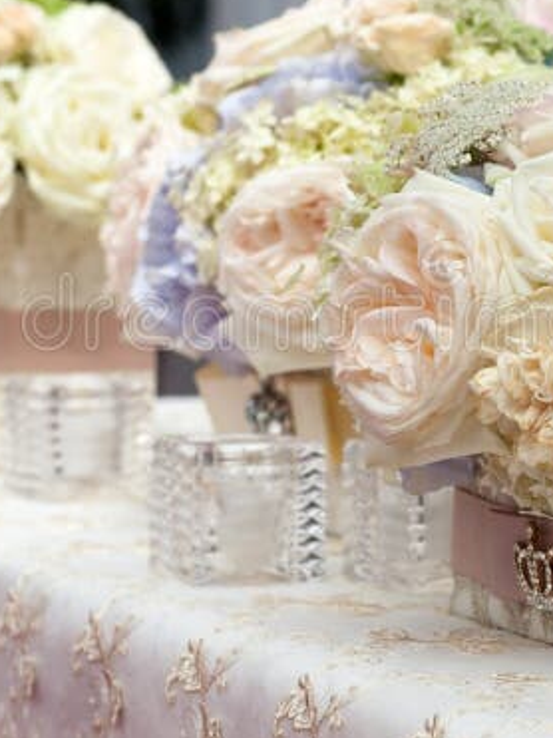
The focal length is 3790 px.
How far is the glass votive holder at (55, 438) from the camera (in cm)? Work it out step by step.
Endpoints: (1, 434), (125, 434)
Physical size ≈ 5.9 cm
Size in pixels = 125 - 1 = 124 px
Distance from the camera = focal length × physical size / size in pixels = 3790 × 5.9 / 124 = 180.3 cm
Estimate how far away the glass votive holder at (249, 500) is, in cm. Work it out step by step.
Endpoints: (148, 512), (328, 512)
Physical size ≈ 7.3 cm
Size in pixels = 328 - 148 = 180 px
Distance from the camera = focal length × physical size / size in pixels = 3790 × 7.3 / 180 = 153.7 cm
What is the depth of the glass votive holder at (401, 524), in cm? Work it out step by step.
Endpoints: (361, 443), (361, 581)
Physical size ≈ 5.6 cm
Size in pixels = 581 - 443 = 138 px
Distance from the camera = focal length × physical size / size in pixels = 3790 × 5.6 / 138 = 153.8 cm
